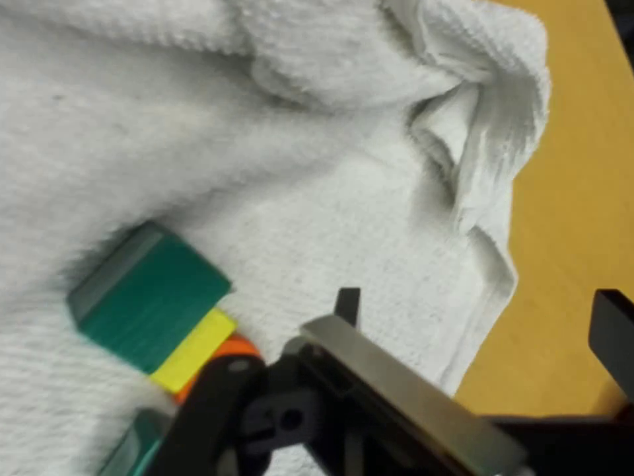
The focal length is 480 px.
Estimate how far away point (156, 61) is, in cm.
17.2
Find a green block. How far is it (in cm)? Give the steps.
Position in the image: (156, 286)
Endpoints: (105, 261), (186, 335)
Size in the image = √((186 − 105)² + (335 − 261)²) = 110 px
Physical size ≈ 3.7 cm
Depth = focal length × physical size ÷ size in the image = 480 × 3.7 ÷ 110 = 16.1 cm
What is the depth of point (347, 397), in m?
0.097
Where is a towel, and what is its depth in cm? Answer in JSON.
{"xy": [314, 129], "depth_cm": 21.4}
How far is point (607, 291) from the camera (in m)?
0.157
